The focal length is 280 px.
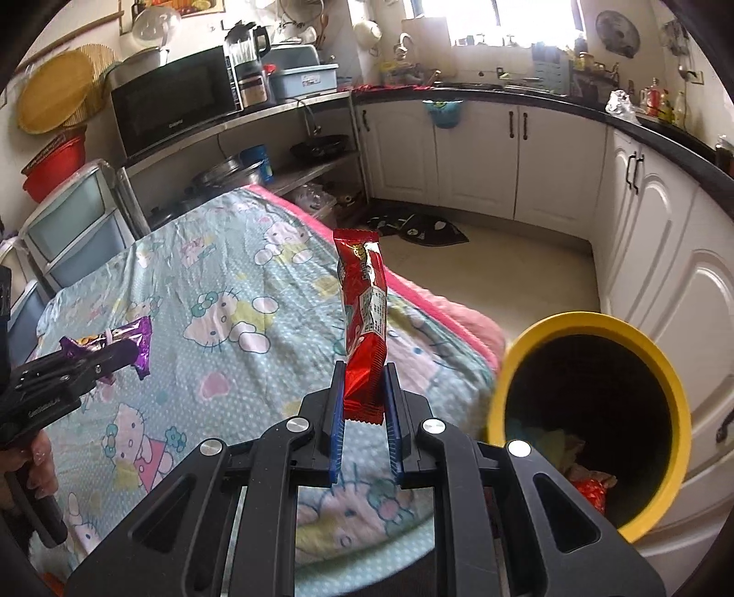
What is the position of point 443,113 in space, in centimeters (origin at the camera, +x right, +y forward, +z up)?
(34.3, 99.1, 81.7)

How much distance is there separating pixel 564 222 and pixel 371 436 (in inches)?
55.08

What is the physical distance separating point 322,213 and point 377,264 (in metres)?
1.195

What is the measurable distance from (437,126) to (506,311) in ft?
2.914

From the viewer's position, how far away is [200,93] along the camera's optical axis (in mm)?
581

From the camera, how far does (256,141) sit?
126.2cm

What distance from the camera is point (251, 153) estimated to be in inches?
41.86

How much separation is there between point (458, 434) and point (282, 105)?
1.248 m

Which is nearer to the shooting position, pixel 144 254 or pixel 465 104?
pixel 144 254

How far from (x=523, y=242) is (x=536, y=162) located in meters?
0.427

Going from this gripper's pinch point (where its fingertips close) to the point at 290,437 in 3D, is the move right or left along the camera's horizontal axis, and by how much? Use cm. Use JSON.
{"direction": "left", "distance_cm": 2.2}

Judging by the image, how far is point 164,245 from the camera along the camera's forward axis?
0.501m

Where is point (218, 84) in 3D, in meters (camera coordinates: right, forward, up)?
(-0.461, 0.596, 0.683)

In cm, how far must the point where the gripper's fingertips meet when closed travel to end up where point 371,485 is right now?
8.1

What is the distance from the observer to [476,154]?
112.8 cm

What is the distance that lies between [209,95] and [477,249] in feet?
4.256

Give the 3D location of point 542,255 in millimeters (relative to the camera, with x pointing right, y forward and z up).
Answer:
(862, 1156, 224)

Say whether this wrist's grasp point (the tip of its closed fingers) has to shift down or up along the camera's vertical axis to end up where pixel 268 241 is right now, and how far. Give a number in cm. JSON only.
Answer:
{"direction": "up", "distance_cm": 12.5}

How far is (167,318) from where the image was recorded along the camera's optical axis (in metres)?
0.308

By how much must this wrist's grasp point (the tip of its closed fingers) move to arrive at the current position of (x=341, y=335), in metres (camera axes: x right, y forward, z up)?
(-0.022, 0.119, 0.006)

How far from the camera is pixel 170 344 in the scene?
27.2 centimetres

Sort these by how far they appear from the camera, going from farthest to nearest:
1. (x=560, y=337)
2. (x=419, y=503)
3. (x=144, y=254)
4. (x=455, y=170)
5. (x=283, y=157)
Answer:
1. (x=283, y=157)
2. (x=455, y=170)
3. (x=144, y=254)
4. (x=560, y=337)
5. (x=419, y=503)

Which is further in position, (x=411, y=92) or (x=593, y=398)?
(x=411, y=92)

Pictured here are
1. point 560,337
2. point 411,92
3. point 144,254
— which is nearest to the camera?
point 560,337

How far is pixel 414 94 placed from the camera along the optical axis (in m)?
1.063

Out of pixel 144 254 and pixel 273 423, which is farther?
pixel 144 254

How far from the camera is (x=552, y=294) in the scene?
38.54 inches
